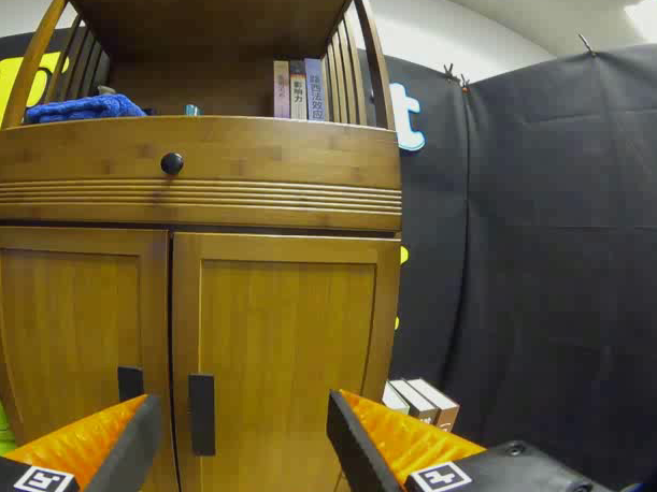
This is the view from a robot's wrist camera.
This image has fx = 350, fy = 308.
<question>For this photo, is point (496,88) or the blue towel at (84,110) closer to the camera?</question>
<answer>The blue towel at (84,110) is closer.</answer>
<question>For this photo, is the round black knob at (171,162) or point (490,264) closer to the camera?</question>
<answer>The round black knob at (171,162) is closer.</answer>
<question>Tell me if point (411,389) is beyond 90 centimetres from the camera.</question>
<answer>no</answer>
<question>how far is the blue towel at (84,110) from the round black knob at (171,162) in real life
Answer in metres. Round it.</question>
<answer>About 0.19 metres.</answer>
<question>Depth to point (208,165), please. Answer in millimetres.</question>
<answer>It's about 382 millimetres away.</answer>
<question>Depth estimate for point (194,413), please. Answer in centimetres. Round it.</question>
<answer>Its depth is about 34 centimetres.</answer>
